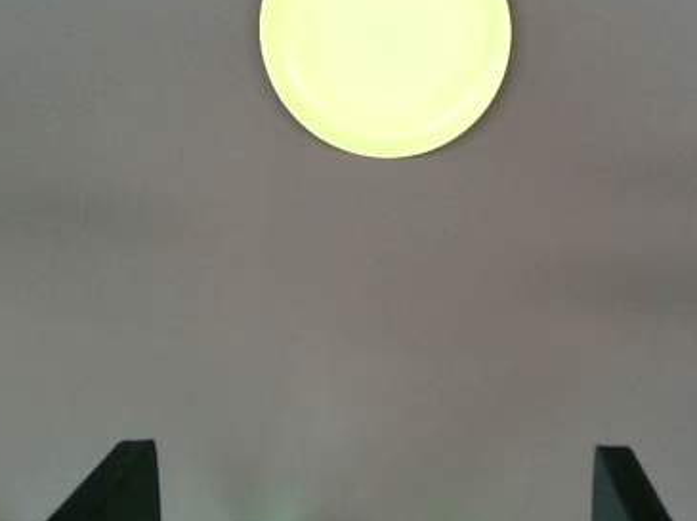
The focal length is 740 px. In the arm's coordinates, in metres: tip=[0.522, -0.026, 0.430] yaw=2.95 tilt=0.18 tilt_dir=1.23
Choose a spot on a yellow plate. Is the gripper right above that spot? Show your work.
Yellow plate: at (382, 21)
Spot straight below the gripper: (427, 111)
Error right in the picture ≈ -0.033 m
Error up in the picture ≈ 0.069 m
Picture right, in the arm's axes = (cos(yaw), sin(yaw)) = (cos(2.95), sin(2.95)) = (-0.982, 0.190)
Picture up, in the arm's axes = (-sin(yaw), cos(yaw)) = (-0.190, -0.982)
Move = error right × picture right + error up × picture up = -0.033 × (-0.982, 0.190) + 0.069 × (-0.190, -0.982) = (0.019, -0.074) m
Target = tip + move = (0.522, -0.026) + (0.019, -0.074) = (0.541, -0.100) m
Distance to move = √(0.019² + (-0.074)²) = 0.076 m
Lined up (within 0.02 m)? 0.076 ≥ 0.02, so no
